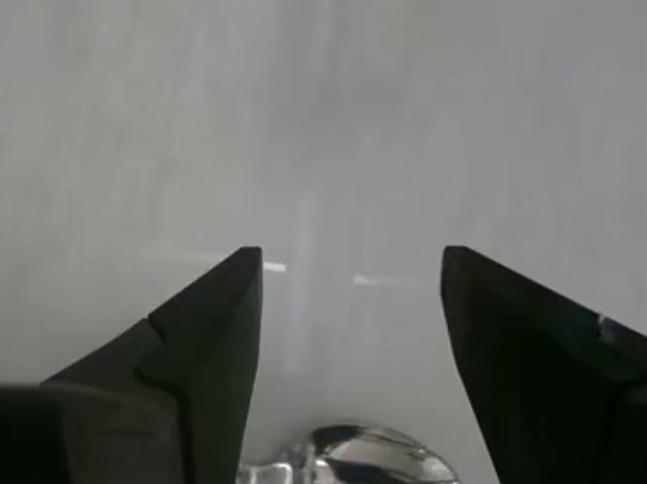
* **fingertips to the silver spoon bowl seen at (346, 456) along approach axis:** 4.2 cm
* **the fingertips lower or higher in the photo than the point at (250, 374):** higher
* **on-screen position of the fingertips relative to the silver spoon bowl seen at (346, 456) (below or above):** above
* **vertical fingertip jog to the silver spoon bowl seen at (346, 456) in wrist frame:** down by 9.4 cm
